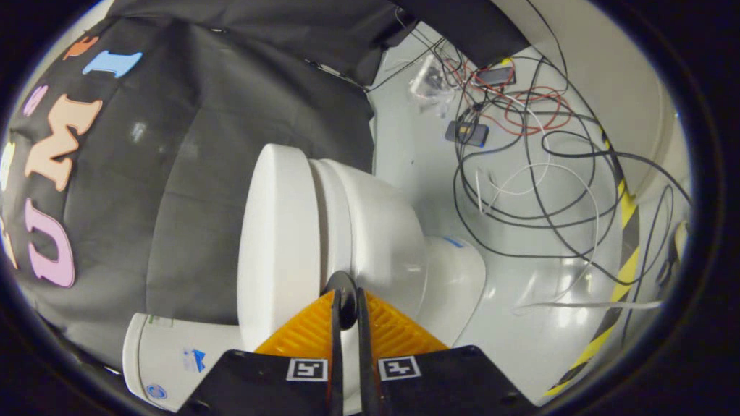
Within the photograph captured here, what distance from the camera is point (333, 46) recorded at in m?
0.709

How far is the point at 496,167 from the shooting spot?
0.415 meters

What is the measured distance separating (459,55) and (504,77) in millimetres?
207

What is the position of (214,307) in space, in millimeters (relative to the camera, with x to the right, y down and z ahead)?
(-438, 337, 518)

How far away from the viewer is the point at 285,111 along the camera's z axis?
711 mm

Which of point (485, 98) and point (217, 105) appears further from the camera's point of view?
point (217, 105)

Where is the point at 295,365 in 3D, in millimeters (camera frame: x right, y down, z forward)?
(-24, 62, 61)

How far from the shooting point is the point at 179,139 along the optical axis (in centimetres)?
50.9

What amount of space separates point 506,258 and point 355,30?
972mm

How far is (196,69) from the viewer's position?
1.705 feet

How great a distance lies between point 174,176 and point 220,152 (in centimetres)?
16.6

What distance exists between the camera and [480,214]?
16.89 inches

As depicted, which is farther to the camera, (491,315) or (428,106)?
(428,106)

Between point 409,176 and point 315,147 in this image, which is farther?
point 315,147

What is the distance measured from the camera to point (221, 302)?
53.6cm

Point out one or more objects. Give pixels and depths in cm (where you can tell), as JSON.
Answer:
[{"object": "seat", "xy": [338, 223]}, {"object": "pale floor", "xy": [534, 338]}, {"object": "toilet lid", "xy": [276, 245]}, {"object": "white bowl", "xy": [389, 237]}, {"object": "black cloth wall", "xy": [200, 151], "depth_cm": 55.3}]

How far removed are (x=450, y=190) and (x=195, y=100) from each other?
816mm

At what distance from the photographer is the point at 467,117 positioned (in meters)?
0.490
